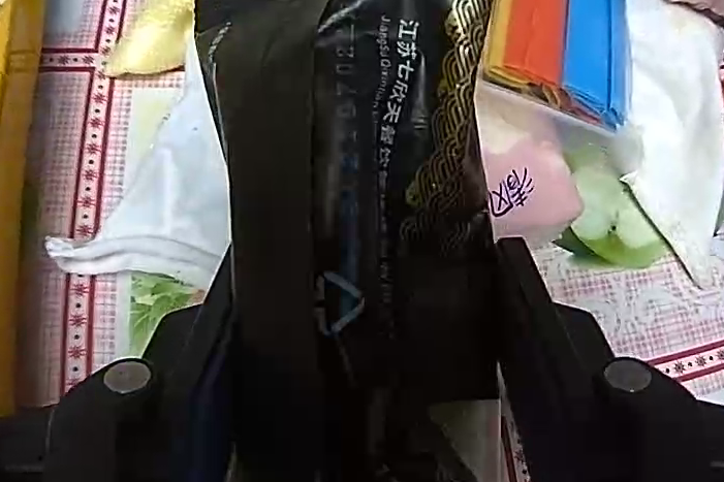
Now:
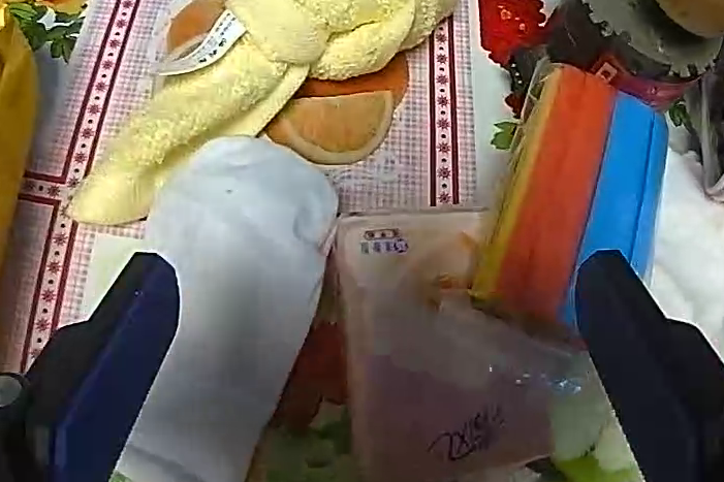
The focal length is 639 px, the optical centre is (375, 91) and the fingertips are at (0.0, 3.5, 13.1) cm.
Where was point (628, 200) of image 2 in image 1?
[599, 1]
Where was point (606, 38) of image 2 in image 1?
out of view
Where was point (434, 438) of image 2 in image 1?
[475, 195]
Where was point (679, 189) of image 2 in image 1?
[640, 1]
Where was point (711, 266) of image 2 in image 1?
[681, 60]
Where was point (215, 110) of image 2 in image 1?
out of view
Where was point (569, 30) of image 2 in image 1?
out of view
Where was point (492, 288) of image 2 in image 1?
[500, 61]
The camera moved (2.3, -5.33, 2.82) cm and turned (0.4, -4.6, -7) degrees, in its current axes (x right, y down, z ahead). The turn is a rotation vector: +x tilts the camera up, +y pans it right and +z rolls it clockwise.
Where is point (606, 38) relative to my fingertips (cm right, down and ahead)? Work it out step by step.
In image 1: out of view, so can't triangulate
Depth by eye ≈ 18.8 cm
Right of the camera ≈ 7.2 cm
Down from the camera ≈ -1.6 cm
From the fingertips = (right, down, depth) − fingertips = (7.2, -1.6, 18.8) − (0.0, 3.5, 13.1) = (7.2, -5.1, 5.7) cm
Between the fingers? no
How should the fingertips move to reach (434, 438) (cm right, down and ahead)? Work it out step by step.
In image 1: (475, 195)
Lens distortion: too large to triangulate
Depth by eye ≈ 14.5 cm
Right of the camera ≈ 1.5 cm
Down from the camera ≈ 8.8 cm
From the fingertips = (right, down, depth) − fingertips = (1.5, 8.8, 14.5) − (0.0, 3.5, 13.1) = (1.5, 5.3, 1.4) cm
Between the fingers? no
